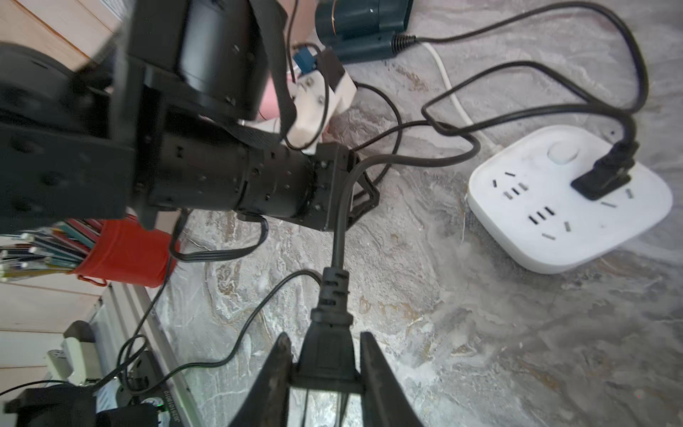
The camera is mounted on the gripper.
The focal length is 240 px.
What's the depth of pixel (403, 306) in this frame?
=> Close to 22.7cm.
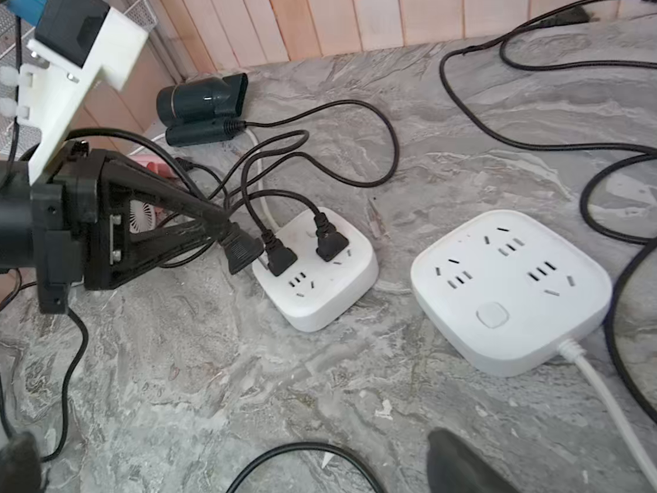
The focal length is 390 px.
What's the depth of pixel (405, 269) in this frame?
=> Close to 37.5cm.
